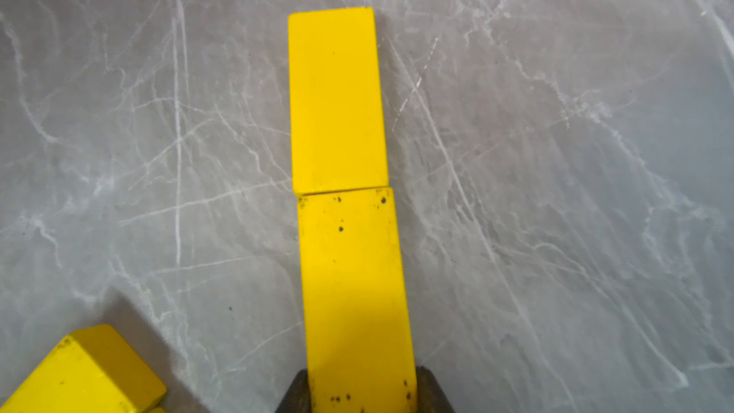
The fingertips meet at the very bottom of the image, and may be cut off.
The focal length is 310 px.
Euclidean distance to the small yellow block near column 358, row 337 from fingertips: 0.7in
